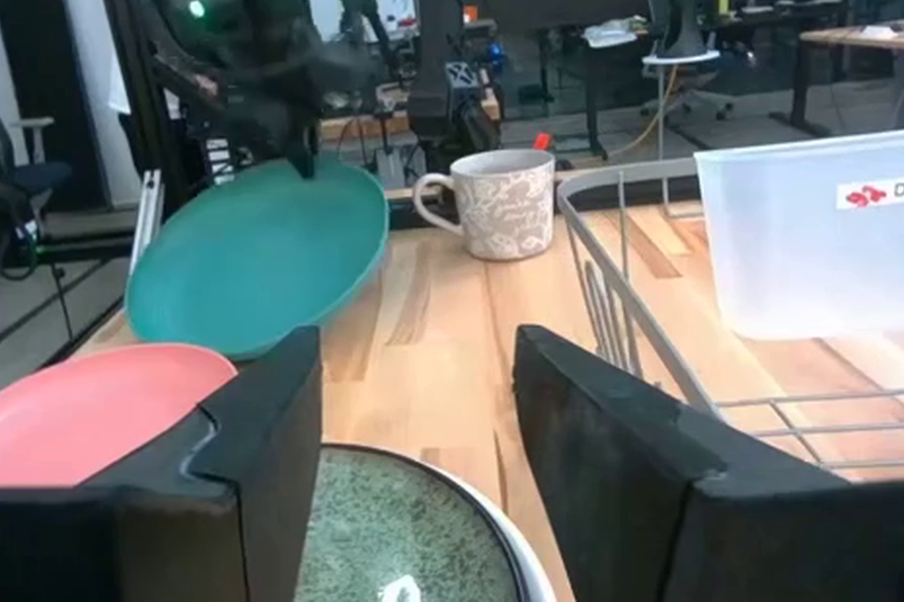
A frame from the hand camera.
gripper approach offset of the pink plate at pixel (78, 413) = 29 cm
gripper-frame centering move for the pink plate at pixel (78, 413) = Left by 23 cm, down by 21 cm
